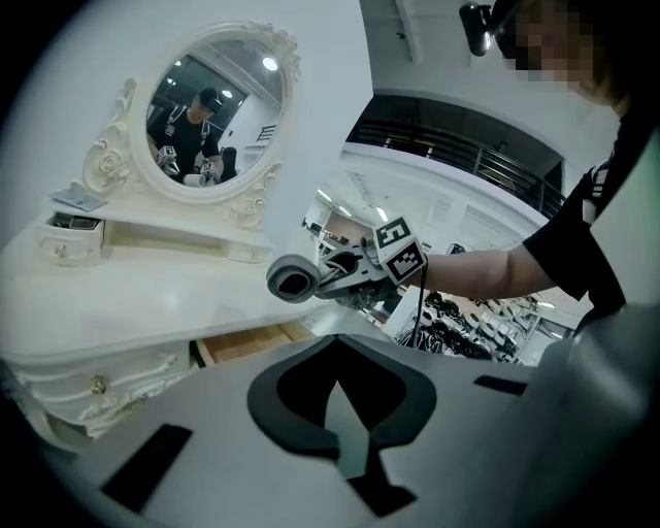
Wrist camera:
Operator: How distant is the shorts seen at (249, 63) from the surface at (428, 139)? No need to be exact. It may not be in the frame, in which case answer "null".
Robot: null
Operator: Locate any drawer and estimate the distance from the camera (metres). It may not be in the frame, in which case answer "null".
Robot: (244, 341), 0.40 m
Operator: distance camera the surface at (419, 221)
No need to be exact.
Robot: about 3.73 m
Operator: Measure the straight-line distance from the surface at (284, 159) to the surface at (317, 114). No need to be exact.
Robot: about 0.29 m
